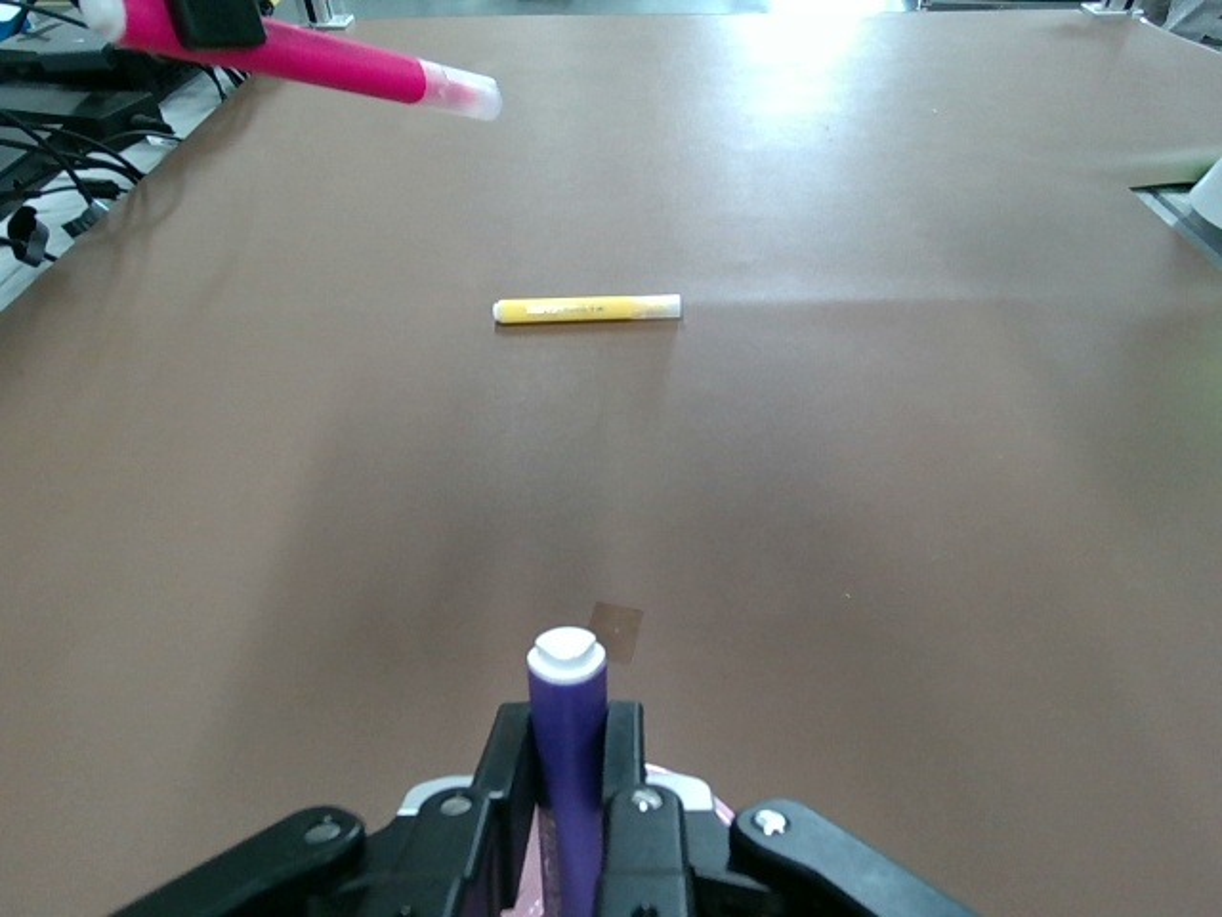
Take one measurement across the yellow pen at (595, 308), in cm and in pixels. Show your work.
Physical size ≈ 13.5 cm
Edges: (493, 312), (680, 306)
Size in the image = √((680 - 493)² + (312 - 306)²) = 187 px
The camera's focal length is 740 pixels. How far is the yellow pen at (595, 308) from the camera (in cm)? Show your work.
Depth = focal length · physical size / size in the image = 740 · 13.5 / 187 = 53.4 cm
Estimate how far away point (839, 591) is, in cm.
36.2
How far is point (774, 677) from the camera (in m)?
0.33
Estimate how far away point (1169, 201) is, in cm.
65.1
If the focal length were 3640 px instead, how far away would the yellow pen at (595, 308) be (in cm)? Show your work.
Depth = focal length · physical size / size in the image = 3640 · 13.5 / 187 = 262.8 cm
